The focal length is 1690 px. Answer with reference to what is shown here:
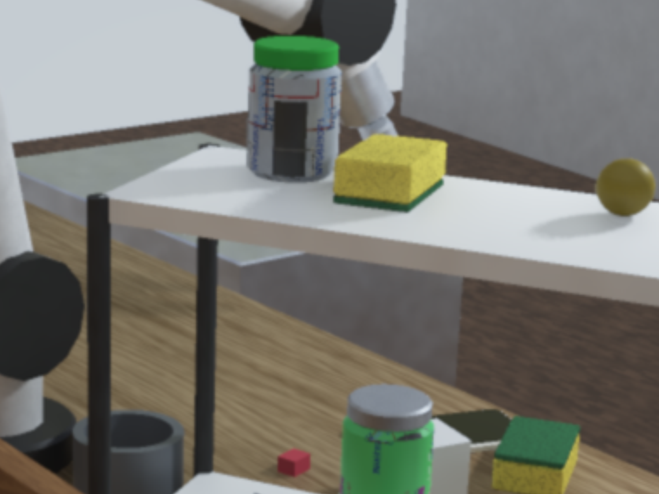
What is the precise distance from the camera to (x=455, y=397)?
1.658 metres

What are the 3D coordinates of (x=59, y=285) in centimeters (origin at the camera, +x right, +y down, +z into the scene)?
(-22.6, 3.2, 140.8)

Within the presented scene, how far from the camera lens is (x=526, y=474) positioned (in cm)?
144.0

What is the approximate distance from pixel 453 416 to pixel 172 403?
267 millimetres

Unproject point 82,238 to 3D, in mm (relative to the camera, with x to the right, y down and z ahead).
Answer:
(-313, -11, 2135)

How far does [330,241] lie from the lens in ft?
3.683

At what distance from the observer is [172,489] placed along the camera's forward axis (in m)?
1.408

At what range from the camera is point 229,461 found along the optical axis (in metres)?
1.485

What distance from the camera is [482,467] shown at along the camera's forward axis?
1499 millimetres

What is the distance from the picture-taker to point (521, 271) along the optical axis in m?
1.078

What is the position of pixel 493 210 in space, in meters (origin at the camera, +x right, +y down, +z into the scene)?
(0.113, -0.025, 1.184)

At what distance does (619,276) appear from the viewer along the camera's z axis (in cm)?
105.5

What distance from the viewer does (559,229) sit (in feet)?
3.751
